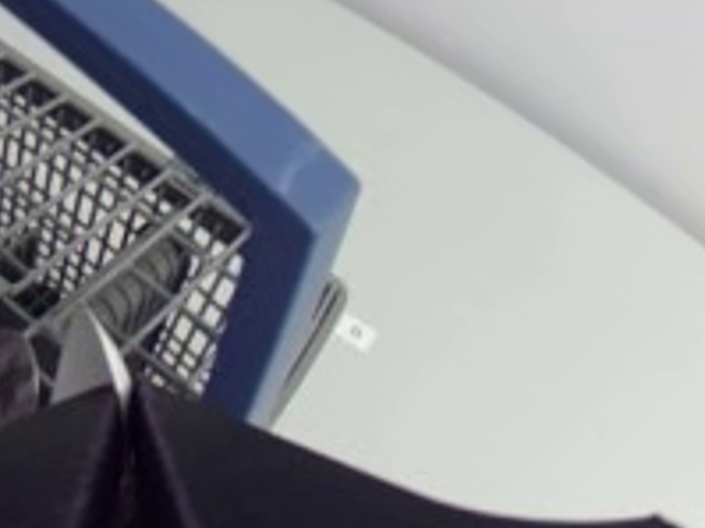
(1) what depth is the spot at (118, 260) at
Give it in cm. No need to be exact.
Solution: around 20 cm
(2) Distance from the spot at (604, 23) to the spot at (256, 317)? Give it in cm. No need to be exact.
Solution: around 48 cm
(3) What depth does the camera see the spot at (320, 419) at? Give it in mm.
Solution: around 347 mm
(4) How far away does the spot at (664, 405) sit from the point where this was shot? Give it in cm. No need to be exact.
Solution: around 45 cm
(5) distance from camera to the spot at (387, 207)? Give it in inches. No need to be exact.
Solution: around 18 in
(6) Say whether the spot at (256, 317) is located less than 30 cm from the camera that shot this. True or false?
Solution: true
